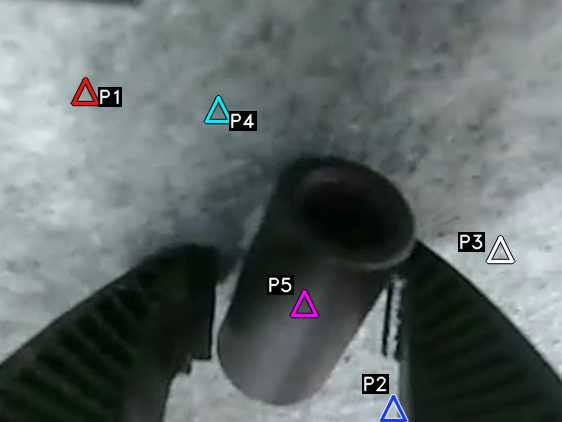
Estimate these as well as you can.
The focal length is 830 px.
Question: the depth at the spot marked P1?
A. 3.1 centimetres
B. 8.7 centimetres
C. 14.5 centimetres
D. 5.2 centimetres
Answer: B. 8.7 centimetres

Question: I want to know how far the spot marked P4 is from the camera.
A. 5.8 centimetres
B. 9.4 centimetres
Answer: B. 9.4 centimetres

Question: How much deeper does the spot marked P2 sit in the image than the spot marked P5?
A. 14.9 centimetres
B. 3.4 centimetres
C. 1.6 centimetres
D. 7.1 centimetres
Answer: D. 7.1 centimetres

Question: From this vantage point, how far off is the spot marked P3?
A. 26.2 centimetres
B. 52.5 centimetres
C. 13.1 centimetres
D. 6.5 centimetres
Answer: C. 13.1 centimetres

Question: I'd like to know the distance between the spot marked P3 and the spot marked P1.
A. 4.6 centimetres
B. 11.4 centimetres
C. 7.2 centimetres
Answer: C. 7.2 centimetres

